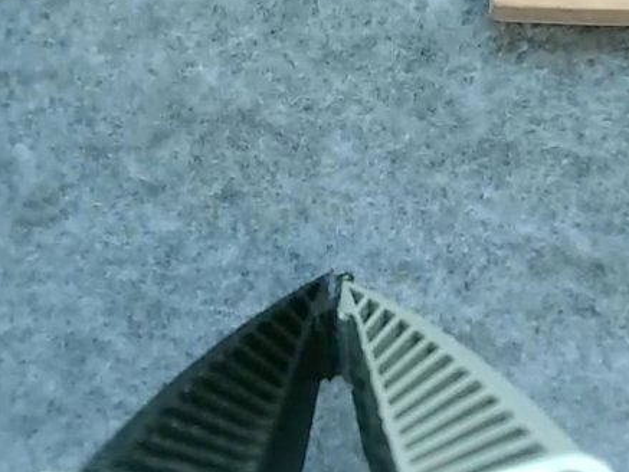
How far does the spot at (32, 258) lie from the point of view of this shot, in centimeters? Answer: About 14.8 centimeters.
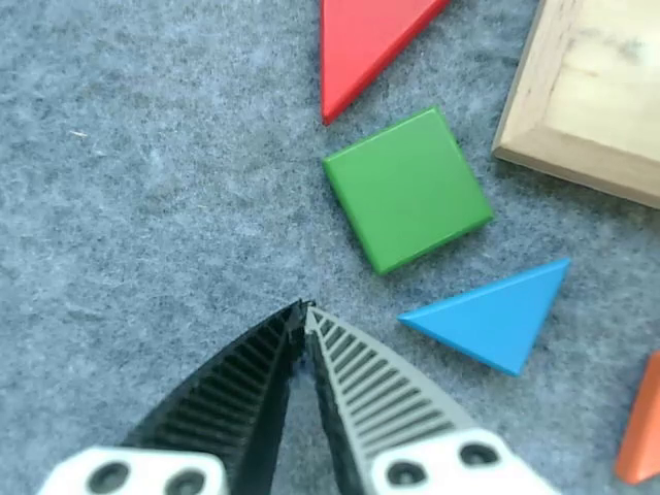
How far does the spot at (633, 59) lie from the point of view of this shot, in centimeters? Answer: About 13.1 centimeters.
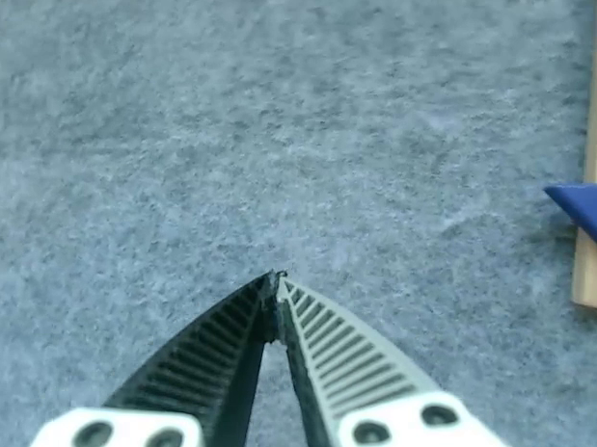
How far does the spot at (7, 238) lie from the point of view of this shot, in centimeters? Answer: About 18.2 centimeters.
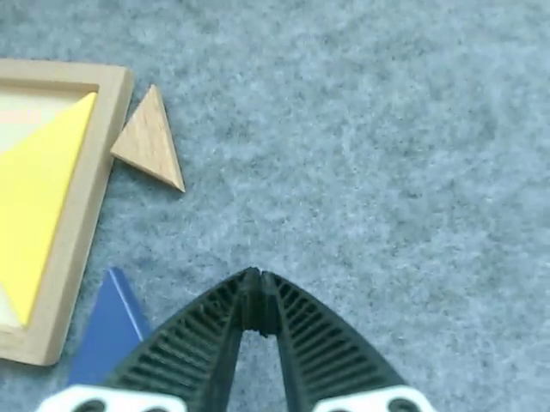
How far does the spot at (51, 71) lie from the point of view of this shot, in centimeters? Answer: About 16.8 centimeters.
